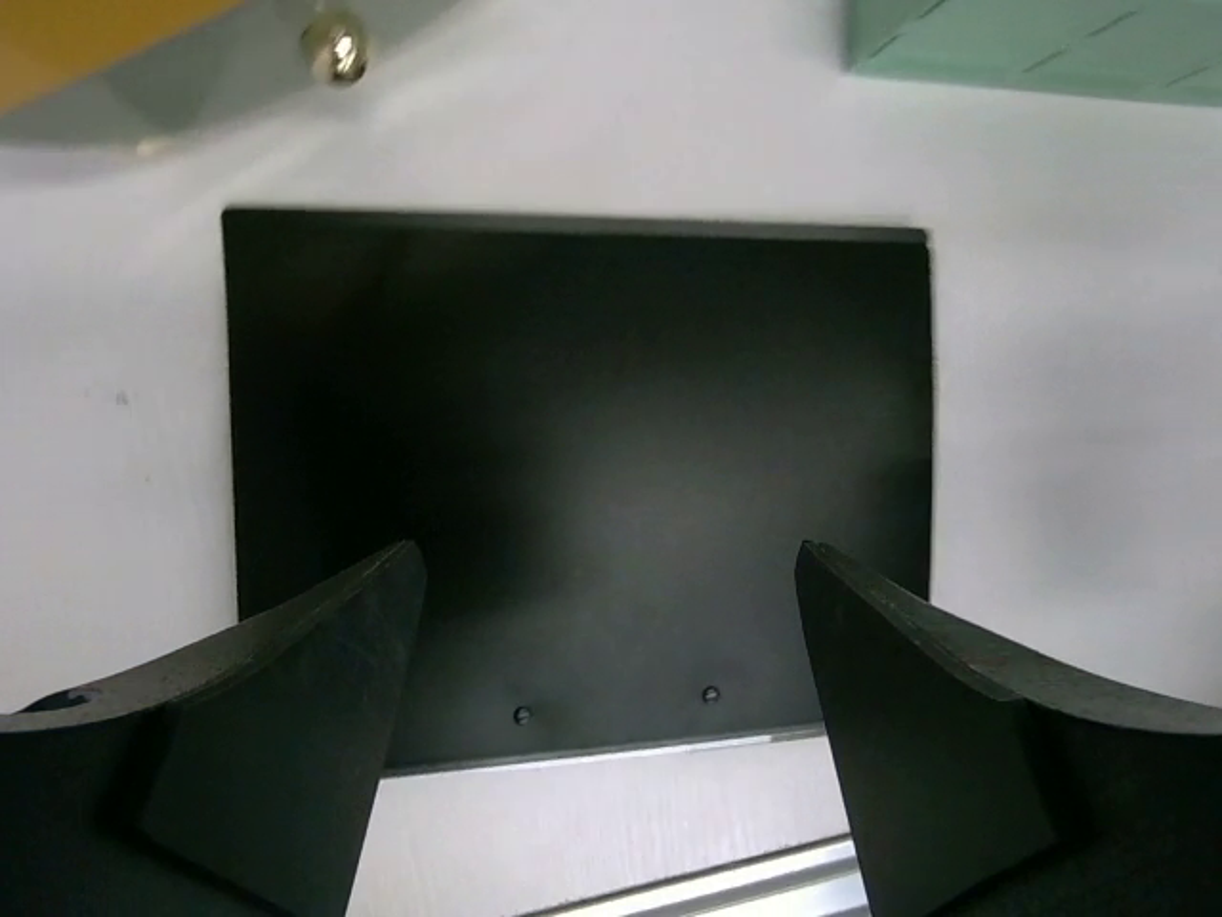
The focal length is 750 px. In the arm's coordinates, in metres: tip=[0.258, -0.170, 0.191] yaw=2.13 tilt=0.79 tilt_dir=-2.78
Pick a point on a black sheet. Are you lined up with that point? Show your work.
Black sheet: at (608, 419)
Where the gripper would land if lowered vertically: (532, 462)
Offset right in the image ~ 0.033 m
Offset up in the image ~ 0.018 m
Image right, in the arm's axes = (cos(yaw), sin(yaw)) = (cos(2.13), sin(2.13)) = (-0.531, 0.848)
Image up, in the arm's axes = (-sin(yaw), cos(yaw)) = (-0.848, -0.531)
Move = offset right * image right + offset up * image up = 0.033 * (-0.531, 0.848) + 0.018 * (-0.848, -0.531) = (-0.033, 0.018) m
Target = tip + move = (0.258, -0.170) + (-0.033, 0.018) = (0.225, -0.152) m
Distance to move = sqrt((-0.033)**2 + 0.018**2) = 0.038 m
Lined up (within 0.02 m)? 0.038 >= 0.02, so no
